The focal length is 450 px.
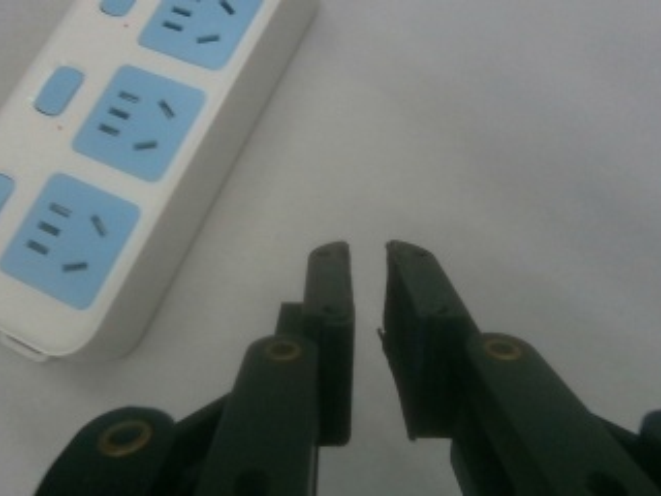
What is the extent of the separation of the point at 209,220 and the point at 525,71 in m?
0.130

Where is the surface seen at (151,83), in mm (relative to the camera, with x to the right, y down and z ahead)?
(-58, -53, 145)

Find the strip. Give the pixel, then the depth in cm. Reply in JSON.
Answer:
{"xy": [112, 156], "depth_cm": 13.9}

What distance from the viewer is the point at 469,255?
0.499 feet

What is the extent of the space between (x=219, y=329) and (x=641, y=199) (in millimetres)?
150

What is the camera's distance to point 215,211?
6.39 inches

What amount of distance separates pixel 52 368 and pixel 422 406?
0.444 feet

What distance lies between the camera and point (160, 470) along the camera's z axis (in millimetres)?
52

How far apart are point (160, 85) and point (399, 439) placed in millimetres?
135

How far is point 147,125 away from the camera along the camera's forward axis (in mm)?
141

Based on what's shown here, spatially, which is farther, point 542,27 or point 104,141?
point 542,27

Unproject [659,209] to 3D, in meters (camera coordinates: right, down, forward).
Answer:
(0.112, -0.013, 0.152)

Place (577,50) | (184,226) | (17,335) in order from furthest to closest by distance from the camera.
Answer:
1. (577,50)
2. (184,226)
3. (17,335)

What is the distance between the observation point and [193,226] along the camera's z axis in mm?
154

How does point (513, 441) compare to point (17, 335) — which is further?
point (17, 335)

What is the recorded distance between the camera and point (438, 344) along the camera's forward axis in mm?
74

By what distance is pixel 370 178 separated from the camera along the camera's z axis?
0.162 m

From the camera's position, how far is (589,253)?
150 millimetres
